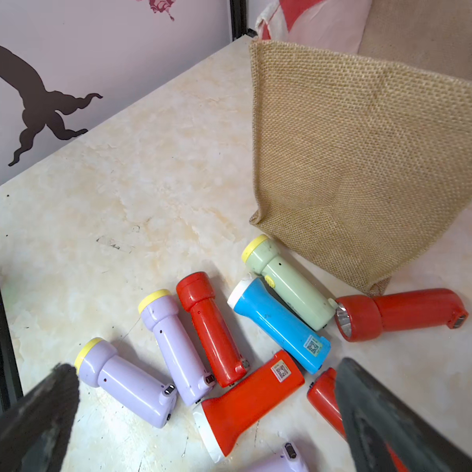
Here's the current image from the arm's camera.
Quick sanity check: is the orange-red flashlight at (247, 393) closer than 10 cm to the end effector tips?
[A] No
[B] Yes
Answer: [A] No
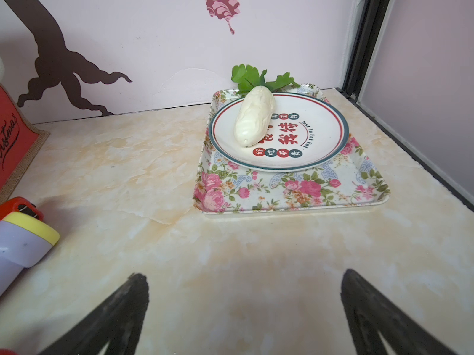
Quick sanity check: is the plate at (314, 138) closer than 10 cm to the end effector tips?
[A] Yes
[B] No
Answer: [B] No
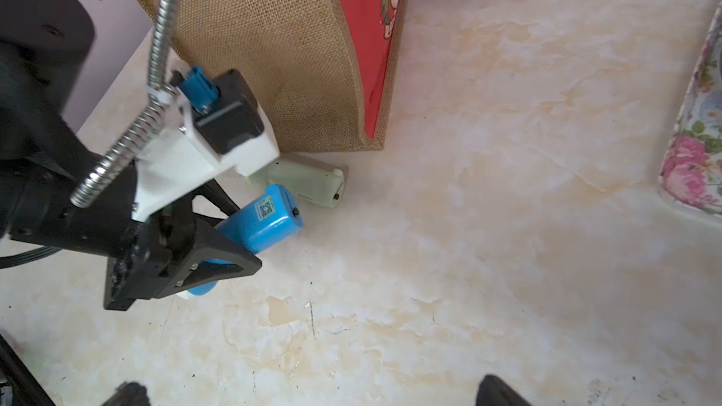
Quick sanity check: is the tote bag at (275, 49) closer than 64 cm to the end effector tips?
[A] Yes
[B] No
Answer: [A] Yes
